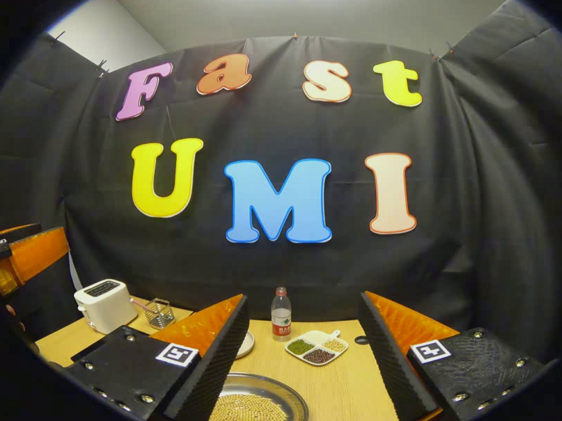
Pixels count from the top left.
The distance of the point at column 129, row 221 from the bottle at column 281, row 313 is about 26.5 inches.
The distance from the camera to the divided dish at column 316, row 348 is 21.0 inches.
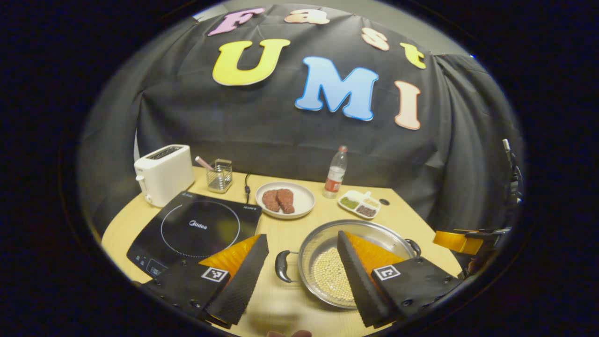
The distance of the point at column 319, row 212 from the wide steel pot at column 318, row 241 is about 7.7 inches.
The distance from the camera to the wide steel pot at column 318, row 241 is 12.8 inches.
